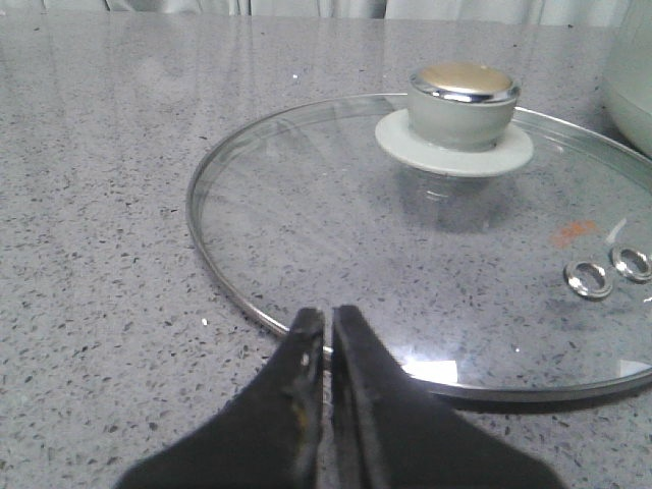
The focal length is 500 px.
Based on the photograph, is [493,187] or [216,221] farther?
[493,187]

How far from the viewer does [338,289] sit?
19.9 centimetres

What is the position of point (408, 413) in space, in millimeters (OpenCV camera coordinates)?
(11, 26, 69)

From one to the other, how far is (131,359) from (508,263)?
153mm

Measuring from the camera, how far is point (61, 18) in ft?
1.73

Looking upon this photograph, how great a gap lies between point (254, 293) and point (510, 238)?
4.71 inches

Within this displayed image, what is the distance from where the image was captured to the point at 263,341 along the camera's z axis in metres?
0.18

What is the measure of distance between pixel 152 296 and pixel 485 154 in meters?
0.15

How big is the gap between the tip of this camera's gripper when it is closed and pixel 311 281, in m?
0.09

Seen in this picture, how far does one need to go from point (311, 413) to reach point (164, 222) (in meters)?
0.18

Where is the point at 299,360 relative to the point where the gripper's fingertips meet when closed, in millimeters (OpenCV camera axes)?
(-4, -10, -30)

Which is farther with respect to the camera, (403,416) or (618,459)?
(618,459)

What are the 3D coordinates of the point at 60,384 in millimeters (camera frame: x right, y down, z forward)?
(-83, 50, 159)

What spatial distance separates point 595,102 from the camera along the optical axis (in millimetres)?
379

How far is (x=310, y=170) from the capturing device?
0.914 ft

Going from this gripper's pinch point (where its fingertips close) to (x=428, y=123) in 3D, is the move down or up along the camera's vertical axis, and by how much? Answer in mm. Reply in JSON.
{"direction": "up", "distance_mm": 75}

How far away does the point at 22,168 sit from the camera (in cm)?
26.9

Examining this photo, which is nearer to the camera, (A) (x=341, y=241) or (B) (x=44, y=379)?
(B) (x=44, y=379)

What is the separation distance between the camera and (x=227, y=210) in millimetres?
243

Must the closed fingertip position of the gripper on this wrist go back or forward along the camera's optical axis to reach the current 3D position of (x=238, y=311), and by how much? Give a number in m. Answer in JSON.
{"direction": "forward", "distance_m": 0.072}

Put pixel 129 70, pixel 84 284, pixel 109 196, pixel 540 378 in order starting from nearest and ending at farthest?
pixel 540 378 → pixel 84 284 → pixel 109 196 → pixel 129 70

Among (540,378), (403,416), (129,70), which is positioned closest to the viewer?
(403,416)

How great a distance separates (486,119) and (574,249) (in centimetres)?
7.3

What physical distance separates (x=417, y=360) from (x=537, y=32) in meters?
0.50

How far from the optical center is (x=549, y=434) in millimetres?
151

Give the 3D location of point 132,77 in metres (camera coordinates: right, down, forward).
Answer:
(-0.149, -0.113, 0.390)

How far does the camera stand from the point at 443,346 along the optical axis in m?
0.18
